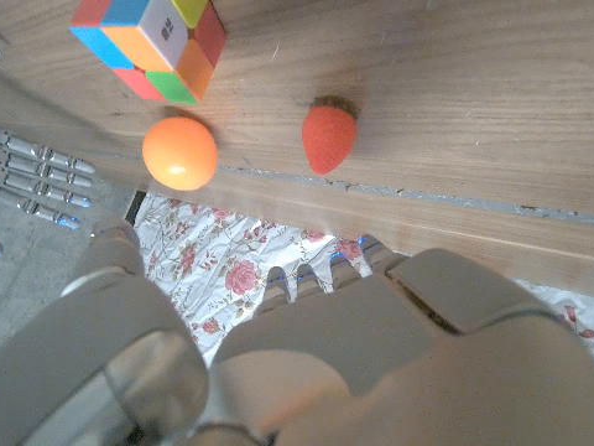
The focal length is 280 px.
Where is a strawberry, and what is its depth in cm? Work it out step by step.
Position in the image: (328, 136)
Opposite edges: (302, 135), (357, 135)
Size in pixels = 357 - 302 = 55 px
Actual size ≈ 3.9 cm
Distance from the camera = focal length * actual size / size in pixels = 280 * 3.9 / 55 = 19.9 cm
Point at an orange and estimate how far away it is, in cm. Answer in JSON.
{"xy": [181, 151], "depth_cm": 27.7}
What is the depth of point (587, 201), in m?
0.213
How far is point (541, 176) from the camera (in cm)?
20.4
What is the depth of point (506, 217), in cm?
27.5
